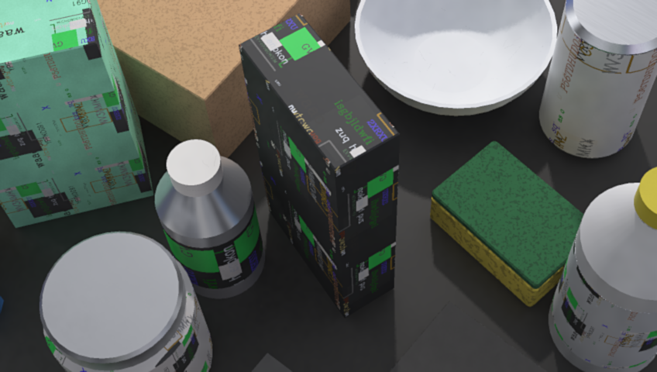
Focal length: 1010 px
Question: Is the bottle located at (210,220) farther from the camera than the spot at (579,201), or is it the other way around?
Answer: The spot at (579,201)

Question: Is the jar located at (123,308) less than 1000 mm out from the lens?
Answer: Yes

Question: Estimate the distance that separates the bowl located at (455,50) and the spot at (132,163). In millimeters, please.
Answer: Around 252 mm

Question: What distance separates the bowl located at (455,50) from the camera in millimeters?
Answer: Around 739 mm

